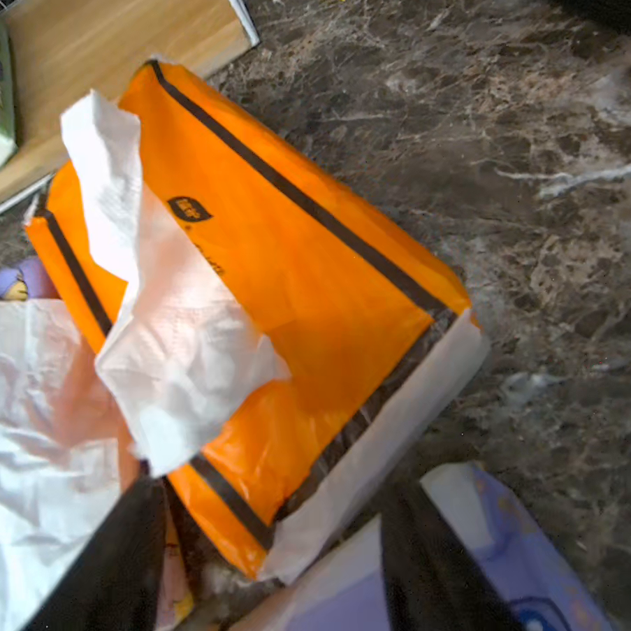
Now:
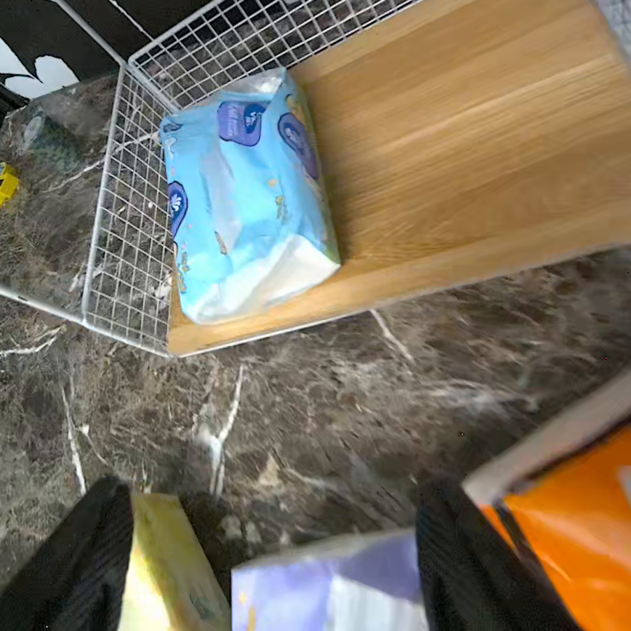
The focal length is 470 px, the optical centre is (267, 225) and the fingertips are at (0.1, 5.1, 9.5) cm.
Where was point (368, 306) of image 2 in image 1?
[44, 172]
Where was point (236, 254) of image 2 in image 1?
out of view
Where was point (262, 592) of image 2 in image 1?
out of view
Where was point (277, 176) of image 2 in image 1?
out of view
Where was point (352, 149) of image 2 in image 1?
[38, 60]
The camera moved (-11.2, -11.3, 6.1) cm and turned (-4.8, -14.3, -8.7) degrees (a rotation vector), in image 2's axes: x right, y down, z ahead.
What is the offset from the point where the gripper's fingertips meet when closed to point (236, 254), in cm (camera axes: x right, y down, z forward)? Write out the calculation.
Match in image 1: out of view, so can't triangulate
Depth ~ 25.5 cm
Right of the camera ~ -1.7 cm
Down from the camera ~ 1.4 cm
Offset = (right, down, depth) - fingertips = (-1.7, 1.4, 25.5) - (0.1, 5.1, 9.5) = (-1.8, -3.7, 16.0) cm
Between the fingers? no
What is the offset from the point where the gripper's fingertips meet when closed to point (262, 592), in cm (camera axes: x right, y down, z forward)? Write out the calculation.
Match in image 1: out of view, so can't triangulate
Depth ~ 18.0 cm
Right of the camera ~ -0.2 cm
Down from the camera ~ 13.1 cm
Offset = (right, down, depth) - fingertips = (-0.2, 13.1, 18.0) - (0.1, 5.1, 9.5) = (-0.3, 8.0, 8.5) cm
Between the fingers? no
